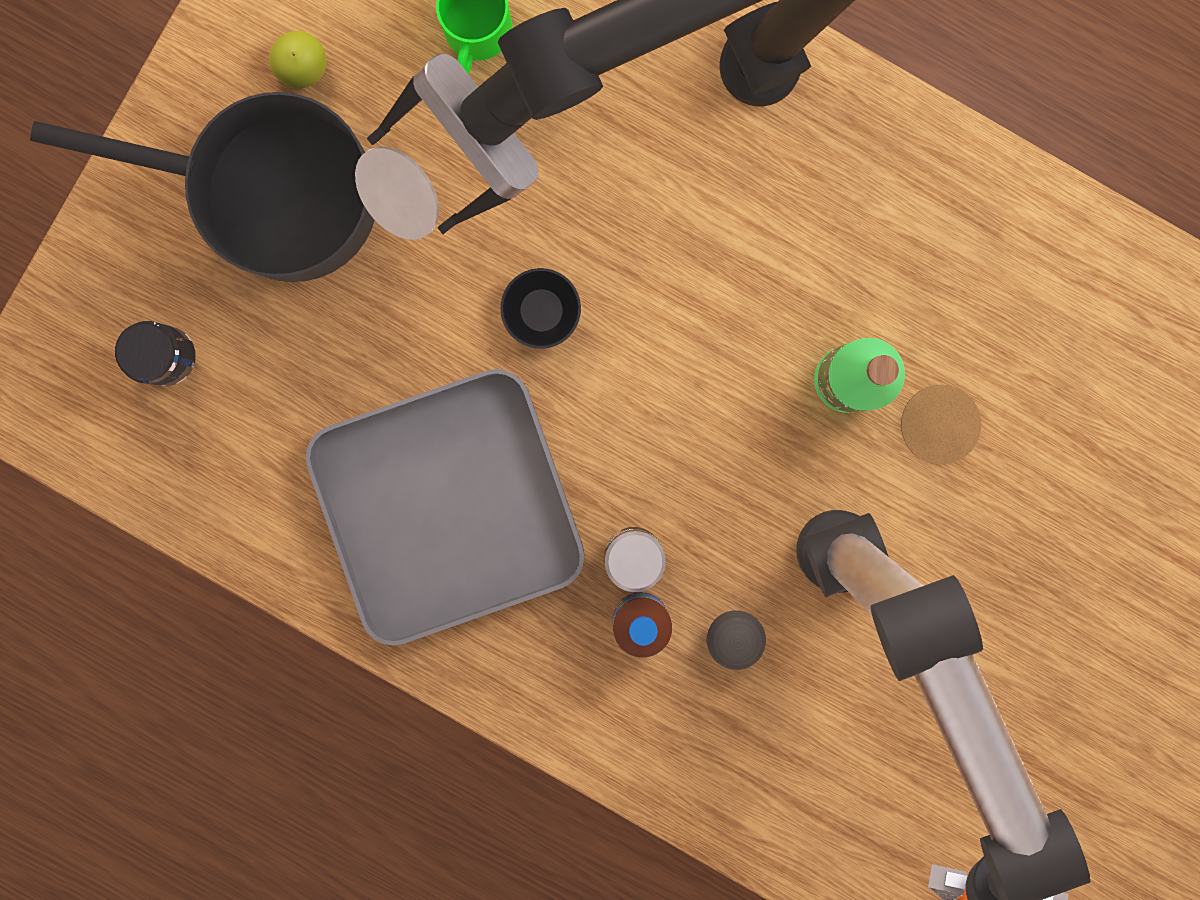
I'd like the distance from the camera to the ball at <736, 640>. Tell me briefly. I'd say 2.28 meters.
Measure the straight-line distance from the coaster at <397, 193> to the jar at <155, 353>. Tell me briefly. I'd say 0.36 meters.
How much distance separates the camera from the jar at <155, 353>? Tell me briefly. Maybe 2.23 meters.
